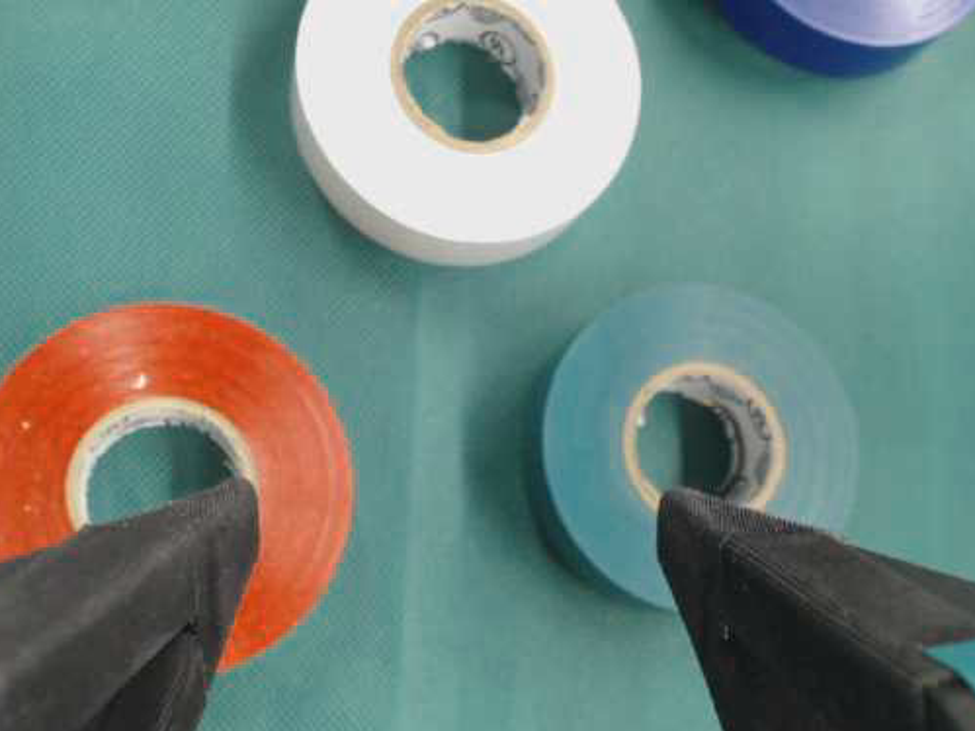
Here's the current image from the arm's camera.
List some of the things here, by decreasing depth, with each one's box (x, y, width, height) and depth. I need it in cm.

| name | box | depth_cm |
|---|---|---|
| light blue tape roll | [541, 285, 317, 323] | 27.4 |
| white tape roll | [291, 0, 350, 266] | 26.4 |

